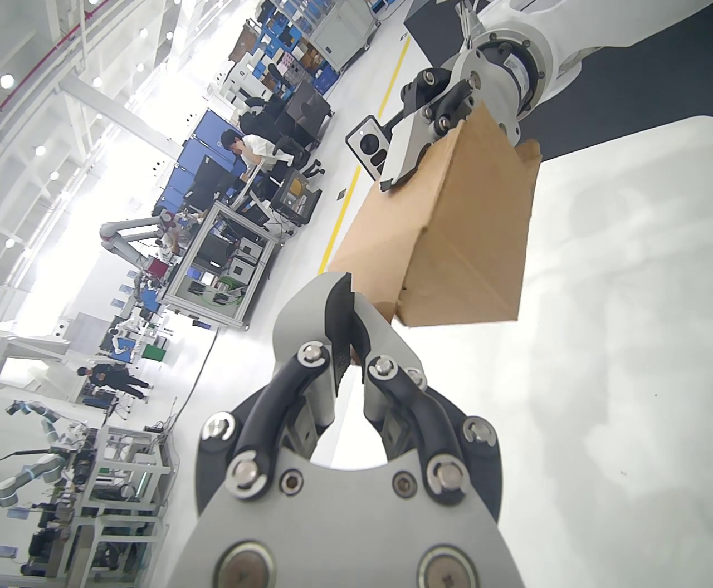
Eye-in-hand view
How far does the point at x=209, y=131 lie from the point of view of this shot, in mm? 6703
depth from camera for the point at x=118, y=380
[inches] 208.7
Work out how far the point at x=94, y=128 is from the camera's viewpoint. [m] 5.900
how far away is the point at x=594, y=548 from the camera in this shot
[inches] 9.9
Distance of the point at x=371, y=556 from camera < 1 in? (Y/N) N.
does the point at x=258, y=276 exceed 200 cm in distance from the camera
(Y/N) Y.
